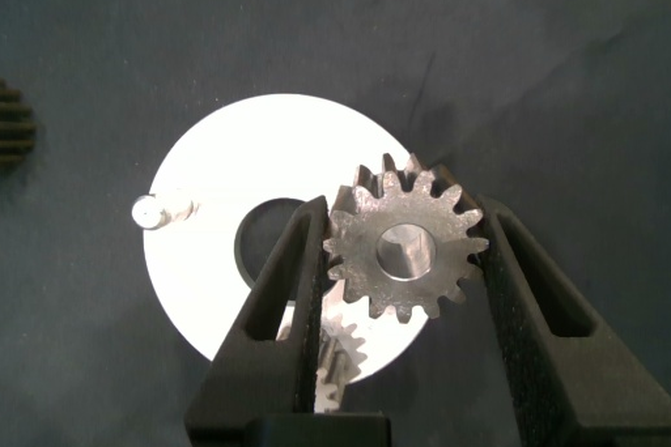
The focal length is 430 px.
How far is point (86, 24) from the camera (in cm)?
18.5
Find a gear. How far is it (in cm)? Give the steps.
Pixel: (416, 273)
Endpoints: (336, 200), (457, 279)
Span in pixels = √((457 − 336)² + (279 − 200)²) = 145 px
True span ≈ 3.6 cm
Distance = focal length × true span / span in pixels = 430 × 3.6 / 145 = 10.7 cm
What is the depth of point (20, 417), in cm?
23.4
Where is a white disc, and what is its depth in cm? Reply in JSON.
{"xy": [280, 145], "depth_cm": 18.1}
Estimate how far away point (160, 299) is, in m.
0.205
